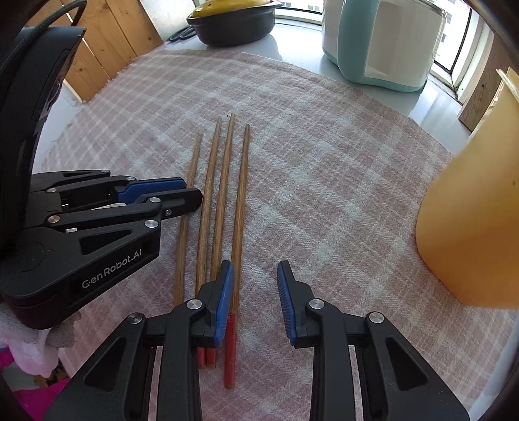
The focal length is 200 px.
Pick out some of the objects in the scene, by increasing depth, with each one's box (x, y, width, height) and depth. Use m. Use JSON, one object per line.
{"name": "wooden chopstick", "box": [224, 124, 26, 265], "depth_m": 0.110}
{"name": "wooden chopstick", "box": [195, 117, 27, 251], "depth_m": 0.135}
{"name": "wooden chopstick", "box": [173, 133, 29, 175], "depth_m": 0.135}
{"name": "wooden chopstick", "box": [206, 113, 29, 255], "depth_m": 0.139}
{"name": "checkered tablecloth", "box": [43, 49, 473, 372], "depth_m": 0.146}

